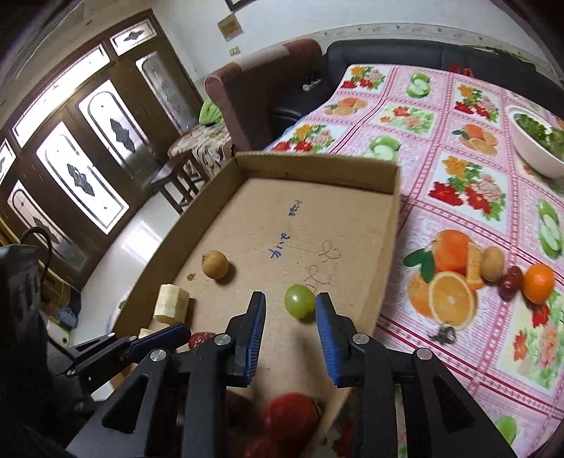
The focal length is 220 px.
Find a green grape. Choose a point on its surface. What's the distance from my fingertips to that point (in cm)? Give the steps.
Where the fingertips would meet: at (289, 302), depth ≈ 12.9 cm
Green grape: at (300, 301), depth ≈ 14.4 cm
Forward = object depth − fingertip depth = 14.4 − 12.9 = 1.5 cm
Right of the fingertips ≈ 0.7 cm
Down from the fingertips ≈ 0.4 cm
Distance = √(forward² + right² + down²) = √(1.5² + 0.7² + 0.4²) = 1.7 cm
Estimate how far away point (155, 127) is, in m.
2.181
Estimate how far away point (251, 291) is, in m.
0.180
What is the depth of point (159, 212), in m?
2.177
